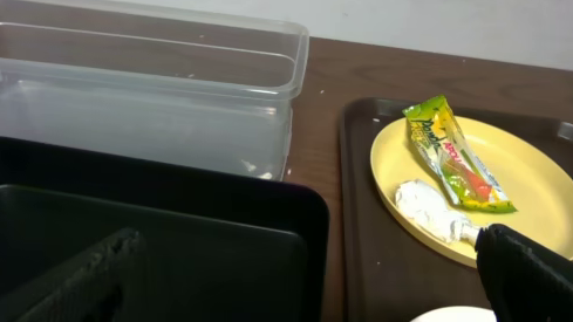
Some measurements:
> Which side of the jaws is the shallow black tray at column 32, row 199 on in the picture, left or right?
Left.
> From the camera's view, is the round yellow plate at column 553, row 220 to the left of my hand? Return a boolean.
False
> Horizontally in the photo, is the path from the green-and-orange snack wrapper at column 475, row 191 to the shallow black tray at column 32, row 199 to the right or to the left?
Left.
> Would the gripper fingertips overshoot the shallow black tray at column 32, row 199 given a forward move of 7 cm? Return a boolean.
False
